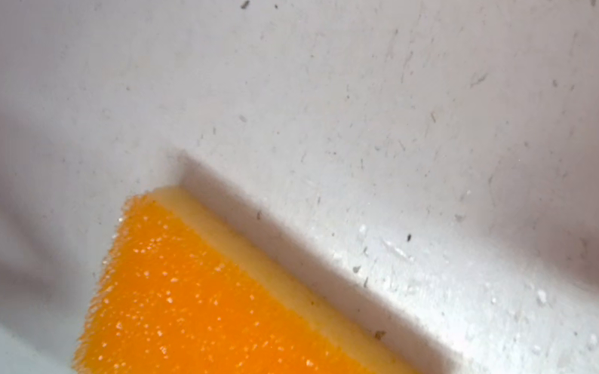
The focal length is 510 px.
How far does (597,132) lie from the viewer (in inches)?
4.51

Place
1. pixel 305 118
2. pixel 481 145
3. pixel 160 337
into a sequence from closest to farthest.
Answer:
pixel 481 145 < pixel 305 118 < pixel 160 337

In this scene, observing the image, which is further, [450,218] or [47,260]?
[47,260]

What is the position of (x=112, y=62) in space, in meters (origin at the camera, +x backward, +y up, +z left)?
(-0.201, 0.043, 0.064)

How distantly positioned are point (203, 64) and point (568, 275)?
0.131m

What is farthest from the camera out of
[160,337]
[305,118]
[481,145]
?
[160,337]

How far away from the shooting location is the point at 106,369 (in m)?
0.200

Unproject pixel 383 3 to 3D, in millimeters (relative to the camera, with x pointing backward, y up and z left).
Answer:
(-141, 49, -24)

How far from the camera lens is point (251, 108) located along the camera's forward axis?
0.172 m

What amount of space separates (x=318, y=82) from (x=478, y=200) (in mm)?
59

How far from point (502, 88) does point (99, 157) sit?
15.3 cm

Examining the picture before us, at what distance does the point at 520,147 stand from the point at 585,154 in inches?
0.66

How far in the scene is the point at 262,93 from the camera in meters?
0.168

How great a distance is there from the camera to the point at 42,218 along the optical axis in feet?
0.771

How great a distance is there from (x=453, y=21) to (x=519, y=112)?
29 mm

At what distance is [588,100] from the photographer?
115mm

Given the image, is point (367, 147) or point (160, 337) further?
point (160, 337)

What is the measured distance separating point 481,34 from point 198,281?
111 millimetres

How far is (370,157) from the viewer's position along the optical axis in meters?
0.151

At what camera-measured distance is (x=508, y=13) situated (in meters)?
0.122

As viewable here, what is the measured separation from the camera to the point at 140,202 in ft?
0.599

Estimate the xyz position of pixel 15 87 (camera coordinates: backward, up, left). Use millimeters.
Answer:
(-231, 38, 109)

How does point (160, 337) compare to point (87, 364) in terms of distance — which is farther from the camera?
point (87, 364)
